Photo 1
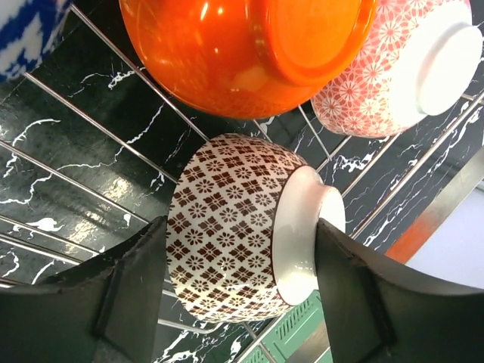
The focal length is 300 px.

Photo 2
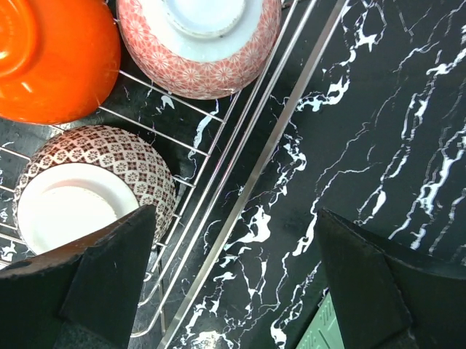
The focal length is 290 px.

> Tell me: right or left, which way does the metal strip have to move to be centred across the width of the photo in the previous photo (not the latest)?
right
